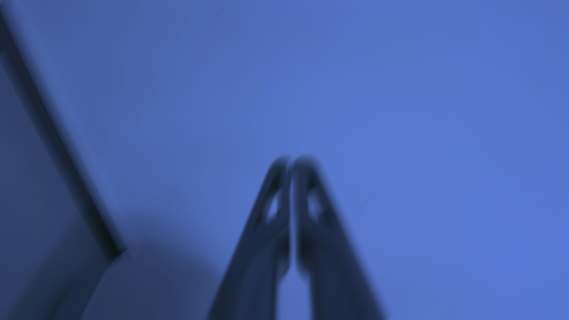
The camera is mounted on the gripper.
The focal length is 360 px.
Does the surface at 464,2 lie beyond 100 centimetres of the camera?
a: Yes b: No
b
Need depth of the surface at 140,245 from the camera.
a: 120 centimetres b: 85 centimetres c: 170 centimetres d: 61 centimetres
b
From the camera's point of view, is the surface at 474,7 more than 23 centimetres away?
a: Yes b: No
a
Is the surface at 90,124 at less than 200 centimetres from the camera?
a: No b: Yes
b
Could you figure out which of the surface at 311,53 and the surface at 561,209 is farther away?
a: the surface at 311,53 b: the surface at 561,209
b
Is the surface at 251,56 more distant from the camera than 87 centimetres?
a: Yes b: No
b
